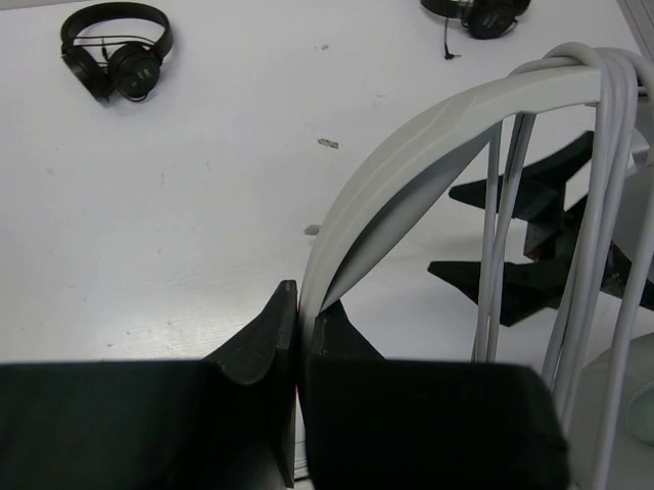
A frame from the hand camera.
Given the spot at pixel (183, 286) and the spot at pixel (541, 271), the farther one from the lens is the spot at pixel (183, 286).
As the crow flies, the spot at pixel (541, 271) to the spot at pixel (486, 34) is 20.4 in.
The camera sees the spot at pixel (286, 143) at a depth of 22.9 in.
